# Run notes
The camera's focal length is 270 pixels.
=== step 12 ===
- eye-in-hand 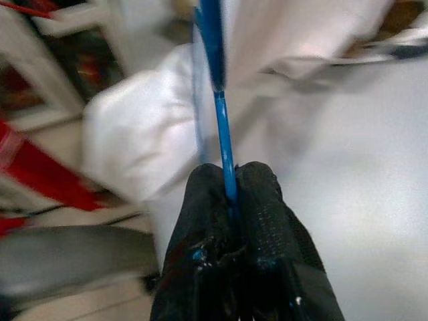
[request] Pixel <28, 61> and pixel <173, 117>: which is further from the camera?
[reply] pixel <28, 61>
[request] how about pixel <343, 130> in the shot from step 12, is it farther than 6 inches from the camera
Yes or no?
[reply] yes
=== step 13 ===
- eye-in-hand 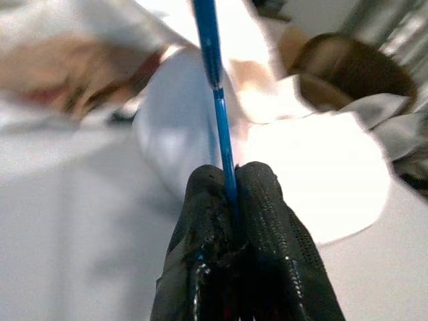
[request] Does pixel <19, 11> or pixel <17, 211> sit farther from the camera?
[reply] pixel <19, 11>
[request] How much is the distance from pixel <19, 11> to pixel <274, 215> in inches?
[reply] around 10.8 inches
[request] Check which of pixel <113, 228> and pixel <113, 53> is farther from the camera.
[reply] pixel <113, 53>
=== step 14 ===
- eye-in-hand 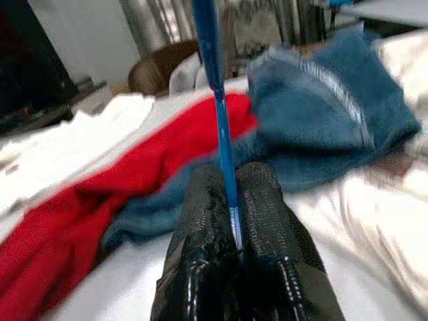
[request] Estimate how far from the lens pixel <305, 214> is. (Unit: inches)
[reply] around 9.4 inches
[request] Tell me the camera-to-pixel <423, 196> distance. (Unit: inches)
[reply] around 7.8 inches
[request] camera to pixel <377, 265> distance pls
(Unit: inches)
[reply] around 7.2 inches
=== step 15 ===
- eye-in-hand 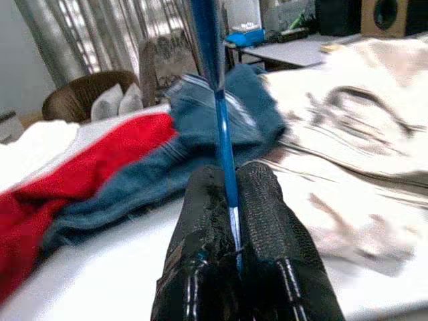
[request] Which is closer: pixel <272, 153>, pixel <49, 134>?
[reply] pixel <272, 153>
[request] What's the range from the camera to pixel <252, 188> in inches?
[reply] around 3.0 inches
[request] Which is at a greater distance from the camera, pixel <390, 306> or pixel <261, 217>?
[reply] pixel <390, 306>
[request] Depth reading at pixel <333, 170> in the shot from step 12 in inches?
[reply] around 8.6 inches
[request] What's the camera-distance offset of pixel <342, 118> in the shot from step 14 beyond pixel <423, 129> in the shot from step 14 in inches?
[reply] around 1.5 inches
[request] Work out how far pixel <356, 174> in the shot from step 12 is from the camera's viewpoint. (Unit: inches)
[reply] around 8.5 inches
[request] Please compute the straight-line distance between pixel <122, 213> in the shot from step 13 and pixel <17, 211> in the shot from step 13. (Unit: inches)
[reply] around 2.9 inches
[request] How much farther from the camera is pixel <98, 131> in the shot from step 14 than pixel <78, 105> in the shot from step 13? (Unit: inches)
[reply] 16.5 inches
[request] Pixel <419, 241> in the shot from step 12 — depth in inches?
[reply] around 7.1 inches
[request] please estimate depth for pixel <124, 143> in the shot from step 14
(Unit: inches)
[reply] around 22.0 inches
